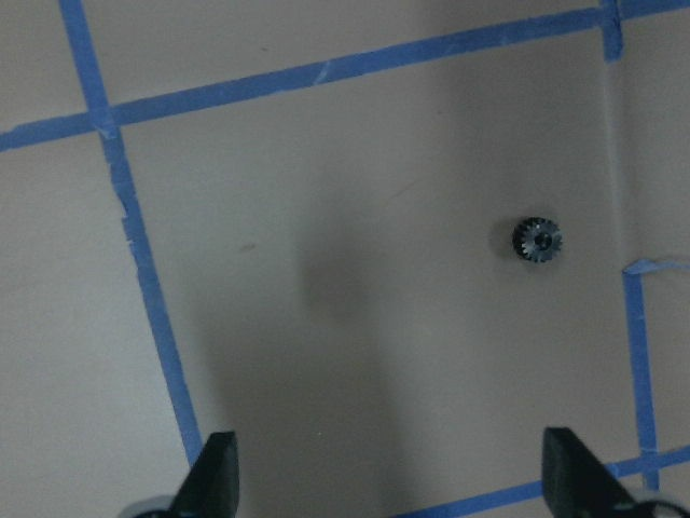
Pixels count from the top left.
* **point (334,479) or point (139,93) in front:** point (139,93)
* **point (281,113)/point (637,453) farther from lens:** point (637,453)
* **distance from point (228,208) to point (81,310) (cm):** 8.9
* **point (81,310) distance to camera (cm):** 24.8
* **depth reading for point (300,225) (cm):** 24.6
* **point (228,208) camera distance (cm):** 24.3
